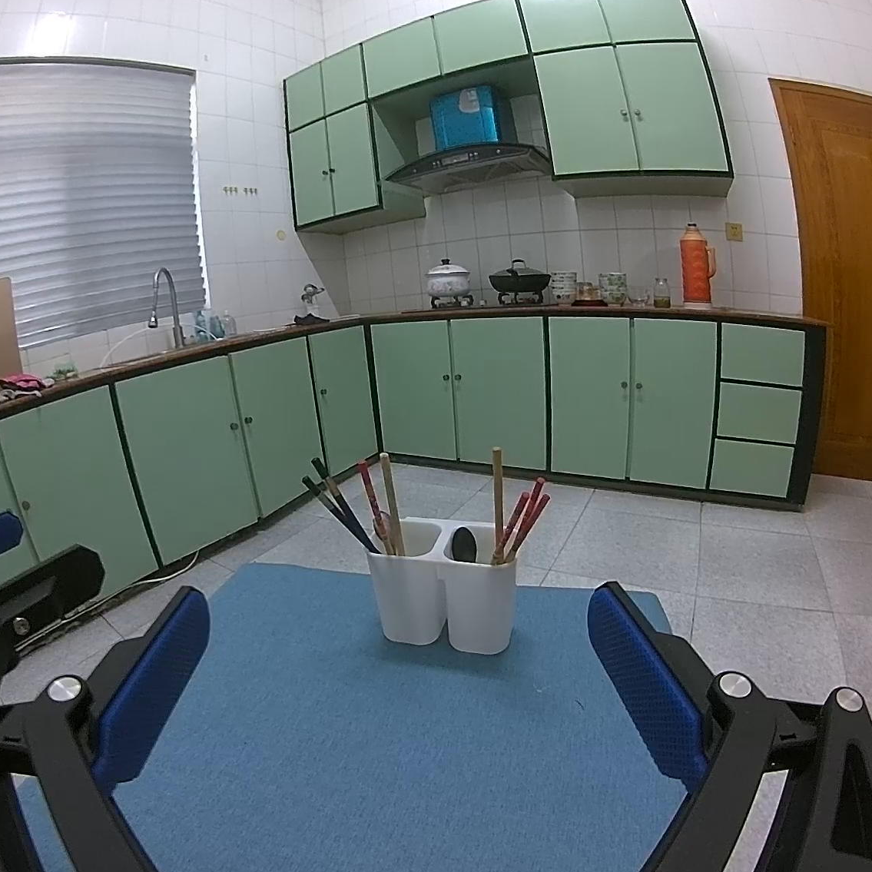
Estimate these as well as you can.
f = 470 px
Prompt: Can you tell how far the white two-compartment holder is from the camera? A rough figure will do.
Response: 45 centimetres.

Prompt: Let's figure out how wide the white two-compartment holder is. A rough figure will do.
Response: 14 centimetres.

